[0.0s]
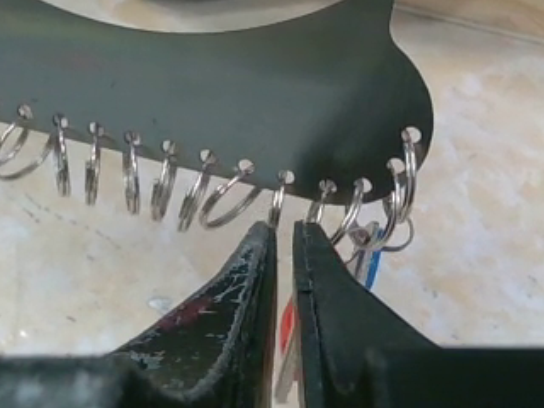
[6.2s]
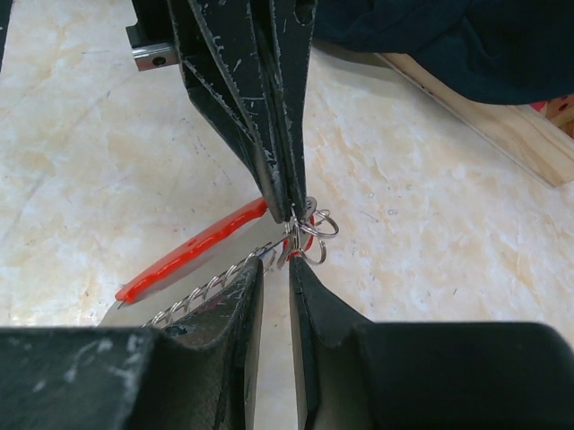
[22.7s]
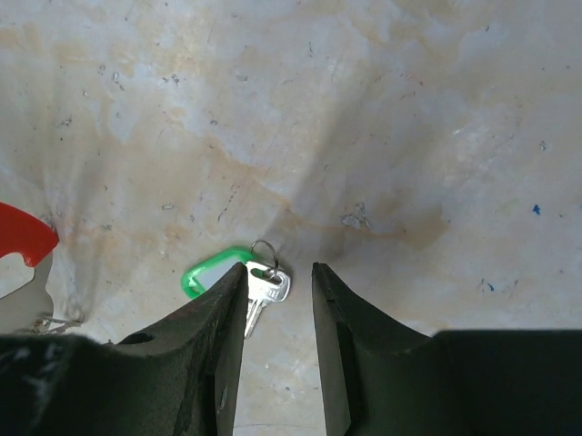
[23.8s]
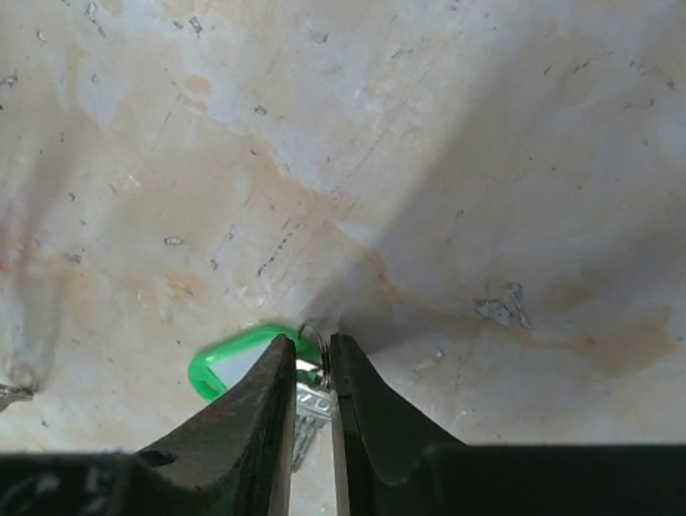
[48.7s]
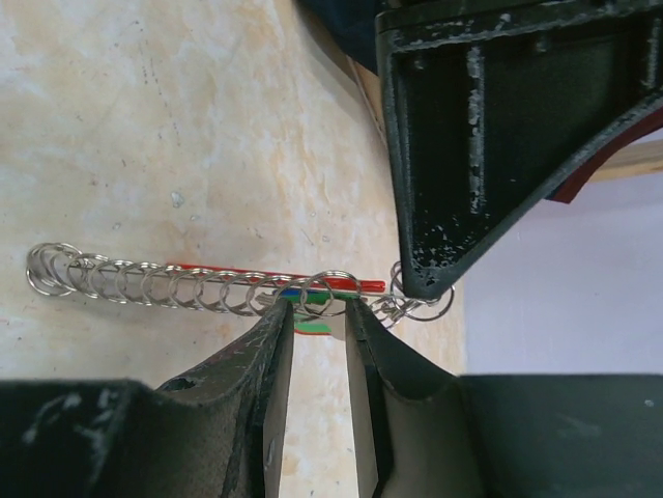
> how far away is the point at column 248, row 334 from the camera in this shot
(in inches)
4.2 in
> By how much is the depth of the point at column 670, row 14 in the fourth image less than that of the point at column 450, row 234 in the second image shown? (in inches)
9.8 in
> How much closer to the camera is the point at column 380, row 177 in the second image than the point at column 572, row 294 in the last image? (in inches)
9.5 in
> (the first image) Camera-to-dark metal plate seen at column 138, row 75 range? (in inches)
6.1 in
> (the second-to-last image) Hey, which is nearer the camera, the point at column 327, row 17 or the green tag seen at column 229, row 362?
the point at column 327, row 17
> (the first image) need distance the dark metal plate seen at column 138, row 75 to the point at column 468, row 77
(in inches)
12.4 in
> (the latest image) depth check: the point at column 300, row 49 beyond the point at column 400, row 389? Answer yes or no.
yes
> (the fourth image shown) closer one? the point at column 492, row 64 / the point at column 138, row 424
the point at column 492, row 64
